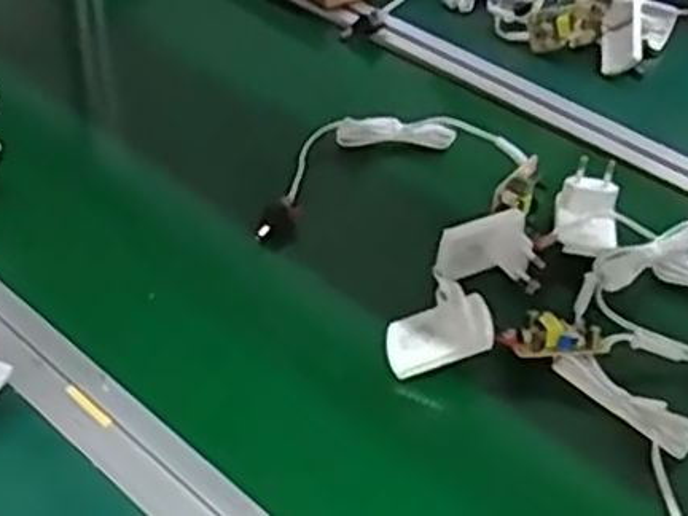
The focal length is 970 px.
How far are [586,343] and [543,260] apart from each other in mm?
75

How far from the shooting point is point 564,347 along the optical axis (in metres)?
0.546

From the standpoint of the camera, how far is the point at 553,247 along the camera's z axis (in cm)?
61.1

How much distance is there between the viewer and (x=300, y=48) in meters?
0.868

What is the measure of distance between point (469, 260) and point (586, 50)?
330 millimetres

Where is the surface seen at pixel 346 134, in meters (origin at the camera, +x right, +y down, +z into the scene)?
(0.002, -0.092, 0.724)

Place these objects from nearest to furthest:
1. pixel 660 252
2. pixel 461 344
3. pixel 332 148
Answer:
pixel 461 344, pixel 660 252, pixel 332 148

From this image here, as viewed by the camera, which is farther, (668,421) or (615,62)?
(615,62)

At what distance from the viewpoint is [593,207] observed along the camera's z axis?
0.645 meters

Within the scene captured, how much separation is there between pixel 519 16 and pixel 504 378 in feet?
1.393

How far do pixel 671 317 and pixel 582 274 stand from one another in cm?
6.8

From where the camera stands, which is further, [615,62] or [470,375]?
[615,62]

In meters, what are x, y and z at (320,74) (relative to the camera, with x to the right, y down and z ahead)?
(-0.020, -0.163, 0.865)

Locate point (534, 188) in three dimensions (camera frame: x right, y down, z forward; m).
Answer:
(0.132, -0.048, 0.670)

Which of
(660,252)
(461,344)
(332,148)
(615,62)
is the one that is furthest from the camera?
(615,62)

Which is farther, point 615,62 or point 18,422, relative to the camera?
point 615,62

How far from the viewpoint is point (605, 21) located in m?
0.840

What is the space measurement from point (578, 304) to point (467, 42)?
1.169 feet

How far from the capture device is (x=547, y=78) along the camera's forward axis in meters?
0.878

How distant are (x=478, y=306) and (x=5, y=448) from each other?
0.258m

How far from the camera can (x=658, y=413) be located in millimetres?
512

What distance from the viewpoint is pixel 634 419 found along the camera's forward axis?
1.689ft

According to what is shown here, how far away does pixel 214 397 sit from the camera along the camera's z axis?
2.195 feet
